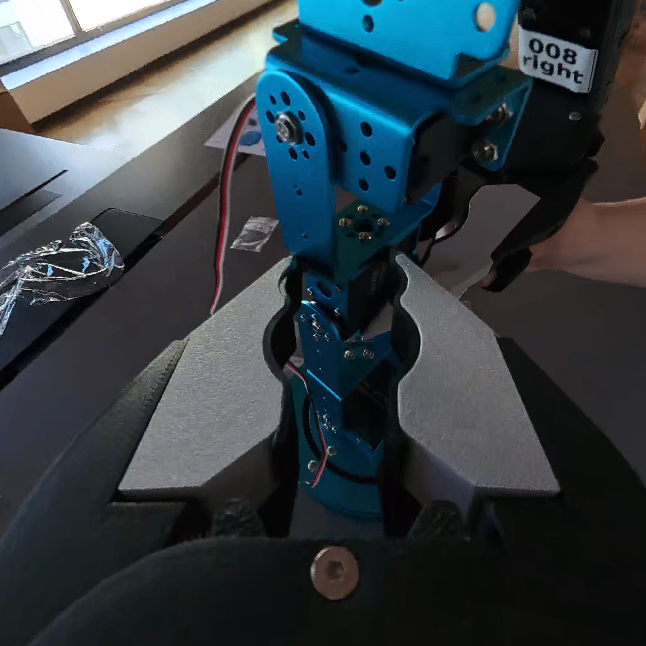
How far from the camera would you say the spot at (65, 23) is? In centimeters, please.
That's 325.4 cm.
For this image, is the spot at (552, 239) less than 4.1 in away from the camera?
no
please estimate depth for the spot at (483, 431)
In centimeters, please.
The depth is 7.2 cm.
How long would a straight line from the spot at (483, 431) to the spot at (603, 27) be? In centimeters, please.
roughly 17.7 cm
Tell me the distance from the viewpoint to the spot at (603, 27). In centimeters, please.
The depth is 14.4 cm.
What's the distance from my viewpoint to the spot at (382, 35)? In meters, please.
Roughly 0.078 m from the viewpoint.
